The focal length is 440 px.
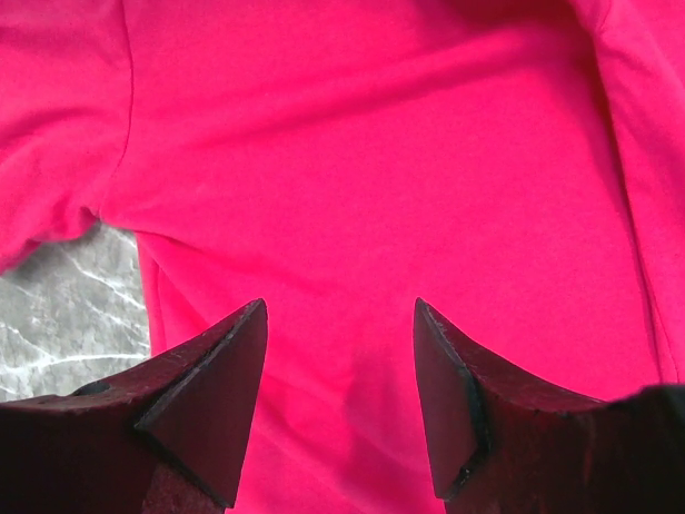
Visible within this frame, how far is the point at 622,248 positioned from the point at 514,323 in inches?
2.61

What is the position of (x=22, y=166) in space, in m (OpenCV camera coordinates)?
(-0.176, -0.050, 0.242)

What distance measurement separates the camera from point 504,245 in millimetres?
225

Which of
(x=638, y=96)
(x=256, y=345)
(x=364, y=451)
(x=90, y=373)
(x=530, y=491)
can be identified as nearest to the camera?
(x=530, y=491)

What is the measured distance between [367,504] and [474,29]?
0.834 ft

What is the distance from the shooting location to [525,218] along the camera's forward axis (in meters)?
0.224

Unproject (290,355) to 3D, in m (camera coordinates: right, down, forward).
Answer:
(-0.028, 0.053, 0.235)

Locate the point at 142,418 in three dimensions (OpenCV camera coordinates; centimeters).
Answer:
(-2.9, 2.4, 6.5)

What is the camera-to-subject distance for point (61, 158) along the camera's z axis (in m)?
0.243

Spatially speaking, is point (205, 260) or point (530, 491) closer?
point (530, 491)

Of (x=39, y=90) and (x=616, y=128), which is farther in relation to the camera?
(x=39, y=90)

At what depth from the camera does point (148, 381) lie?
8.2cm

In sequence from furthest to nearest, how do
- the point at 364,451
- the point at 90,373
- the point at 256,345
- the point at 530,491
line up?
the point at 90,373
the point at 364,451
the point at 256,345
the point at 530,491

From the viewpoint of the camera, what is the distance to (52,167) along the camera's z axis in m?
0.243

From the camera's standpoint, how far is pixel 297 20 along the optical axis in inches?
9.24

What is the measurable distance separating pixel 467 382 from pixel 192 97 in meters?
0.221

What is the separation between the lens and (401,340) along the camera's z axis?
23.0cm

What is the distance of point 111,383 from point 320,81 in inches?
7.58

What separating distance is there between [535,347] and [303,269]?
0.421 feet

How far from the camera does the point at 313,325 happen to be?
0.235 meters

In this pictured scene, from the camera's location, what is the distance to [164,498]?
74mm

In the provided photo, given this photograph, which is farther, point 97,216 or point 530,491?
point 97,216

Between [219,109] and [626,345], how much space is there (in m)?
0.247
